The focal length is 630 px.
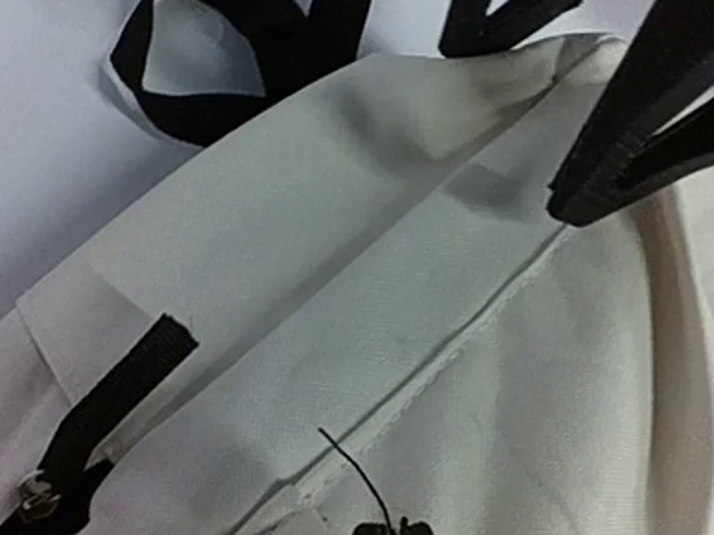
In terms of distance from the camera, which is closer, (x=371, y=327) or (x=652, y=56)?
(x=652, y=56)

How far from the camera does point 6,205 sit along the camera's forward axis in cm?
20.9

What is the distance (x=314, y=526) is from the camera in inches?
4.73

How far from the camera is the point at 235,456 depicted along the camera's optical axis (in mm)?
126

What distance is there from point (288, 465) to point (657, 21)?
114 mm

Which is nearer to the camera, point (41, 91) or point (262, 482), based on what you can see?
point (262, 482)

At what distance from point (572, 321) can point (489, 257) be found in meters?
0.026

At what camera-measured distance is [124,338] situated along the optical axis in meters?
0.148

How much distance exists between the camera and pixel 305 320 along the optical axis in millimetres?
142

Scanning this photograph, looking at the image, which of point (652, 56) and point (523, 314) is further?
point (523, 314)

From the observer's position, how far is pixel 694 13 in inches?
3.71

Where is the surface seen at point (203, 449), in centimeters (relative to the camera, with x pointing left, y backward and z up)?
(3.3, -12.8, -3.9)

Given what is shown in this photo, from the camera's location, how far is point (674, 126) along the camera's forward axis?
0.431ft

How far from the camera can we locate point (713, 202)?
188 millimetres

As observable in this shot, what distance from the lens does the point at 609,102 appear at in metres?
0.116

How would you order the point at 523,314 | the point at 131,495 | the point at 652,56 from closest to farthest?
the point at 652,56 → the point at 131,495 → the point at 523,314

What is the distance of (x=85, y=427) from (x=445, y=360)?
0.082 meters

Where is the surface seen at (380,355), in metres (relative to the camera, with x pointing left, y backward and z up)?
(-0.005, -0.139, -0.019)

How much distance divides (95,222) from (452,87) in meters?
0.138

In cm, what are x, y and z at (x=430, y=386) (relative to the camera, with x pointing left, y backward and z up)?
(-1.6, -13.8, -2.7)

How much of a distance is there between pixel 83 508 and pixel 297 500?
0.163ft

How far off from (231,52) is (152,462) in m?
0.175

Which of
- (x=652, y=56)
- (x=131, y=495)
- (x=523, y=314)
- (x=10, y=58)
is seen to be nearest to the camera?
(x=652, y=56)
